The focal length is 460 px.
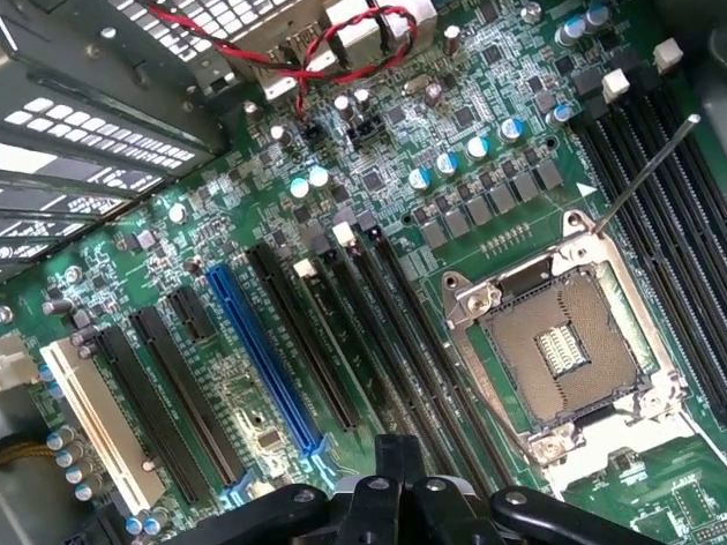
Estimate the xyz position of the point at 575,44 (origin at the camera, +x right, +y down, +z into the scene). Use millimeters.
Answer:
(86, -93, 184)

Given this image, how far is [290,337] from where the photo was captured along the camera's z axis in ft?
0.639

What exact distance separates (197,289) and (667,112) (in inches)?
8.25

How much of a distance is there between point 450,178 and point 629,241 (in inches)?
3.11

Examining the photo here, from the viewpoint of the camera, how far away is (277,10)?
157 mm

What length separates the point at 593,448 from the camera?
189 millimetres

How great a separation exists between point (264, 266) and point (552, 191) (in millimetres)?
125

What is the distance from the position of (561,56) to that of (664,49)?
0.036 meters

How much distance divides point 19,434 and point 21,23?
18.9 cm

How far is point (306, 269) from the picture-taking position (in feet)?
0.592

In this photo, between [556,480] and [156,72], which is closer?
[156,72]

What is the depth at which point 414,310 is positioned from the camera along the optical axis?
193mm

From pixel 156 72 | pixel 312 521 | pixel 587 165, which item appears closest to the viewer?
pixel 312 521

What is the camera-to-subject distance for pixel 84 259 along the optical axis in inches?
8.23

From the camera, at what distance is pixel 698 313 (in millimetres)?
186

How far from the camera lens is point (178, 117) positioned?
6.39 inches

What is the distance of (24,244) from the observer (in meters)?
0.187

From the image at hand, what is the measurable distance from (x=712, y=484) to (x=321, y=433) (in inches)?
6.78

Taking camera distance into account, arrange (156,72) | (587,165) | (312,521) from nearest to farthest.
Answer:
(312,521), (156,72), (587,165)

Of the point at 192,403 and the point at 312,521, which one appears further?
the point at 192,403

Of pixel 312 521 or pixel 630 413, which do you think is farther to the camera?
pixel 630 413

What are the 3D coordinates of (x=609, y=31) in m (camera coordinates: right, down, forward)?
(0.099, -0.097, 0.182)

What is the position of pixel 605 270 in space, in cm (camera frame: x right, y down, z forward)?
(10.1, -0.1, 19.0)
